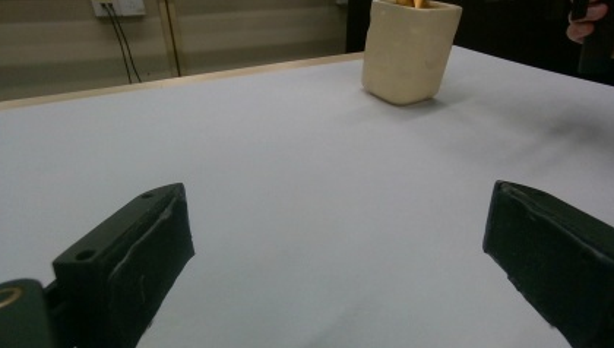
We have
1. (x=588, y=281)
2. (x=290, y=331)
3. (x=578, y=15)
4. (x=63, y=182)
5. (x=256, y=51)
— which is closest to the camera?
(x=588, y=281)

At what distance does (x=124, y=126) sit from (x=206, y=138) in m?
0.088

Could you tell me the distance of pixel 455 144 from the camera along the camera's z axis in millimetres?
320

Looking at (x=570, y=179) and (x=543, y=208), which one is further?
(x=570, y=179)

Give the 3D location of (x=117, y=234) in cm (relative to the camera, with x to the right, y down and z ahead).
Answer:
(-3.8, 1.2, 6.4)

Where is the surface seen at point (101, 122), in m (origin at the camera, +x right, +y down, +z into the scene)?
(-0.210, -0.053, 0.321)

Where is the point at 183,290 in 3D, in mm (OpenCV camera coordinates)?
(-67, 63, 170)

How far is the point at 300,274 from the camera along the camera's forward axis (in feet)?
0.602

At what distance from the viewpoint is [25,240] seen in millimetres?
193

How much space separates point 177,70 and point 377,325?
155.0 centimetres

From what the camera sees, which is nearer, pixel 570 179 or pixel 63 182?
pixel 63 182

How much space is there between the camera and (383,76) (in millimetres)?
383

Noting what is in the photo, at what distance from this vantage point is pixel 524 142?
33.0 centimetres

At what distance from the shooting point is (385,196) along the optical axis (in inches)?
9.64

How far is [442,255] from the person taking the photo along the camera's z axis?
0.201 meters

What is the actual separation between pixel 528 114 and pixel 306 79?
29.0 cm

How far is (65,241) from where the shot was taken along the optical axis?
0.631ft

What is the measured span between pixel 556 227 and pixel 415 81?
328mm

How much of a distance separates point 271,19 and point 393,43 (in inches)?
54.94

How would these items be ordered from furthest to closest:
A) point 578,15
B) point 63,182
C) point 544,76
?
point 544,76 > point 578,15 > point 63,182

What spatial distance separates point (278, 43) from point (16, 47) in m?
1.057

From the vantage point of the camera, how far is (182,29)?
1385 millimetres

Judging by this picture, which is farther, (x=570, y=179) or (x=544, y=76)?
(x=544, y=76)
